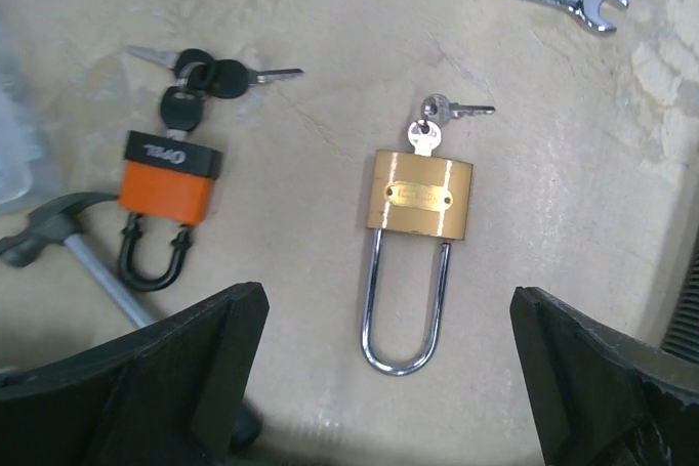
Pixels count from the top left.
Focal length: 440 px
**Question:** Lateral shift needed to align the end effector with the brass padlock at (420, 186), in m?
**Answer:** Right: 0.013 meters.

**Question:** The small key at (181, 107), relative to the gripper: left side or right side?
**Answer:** Left.

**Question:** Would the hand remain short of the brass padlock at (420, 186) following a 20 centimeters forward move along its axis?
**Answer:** No.

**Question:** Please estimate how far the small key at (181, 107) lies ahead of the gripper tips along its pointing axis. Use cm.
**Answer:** About 12.4 centimeters.

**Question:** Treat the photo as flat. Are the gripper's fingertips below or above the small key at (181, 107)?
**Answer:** Below.

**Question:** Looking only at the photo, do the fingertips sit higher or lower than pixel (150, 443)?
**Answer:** Higher.

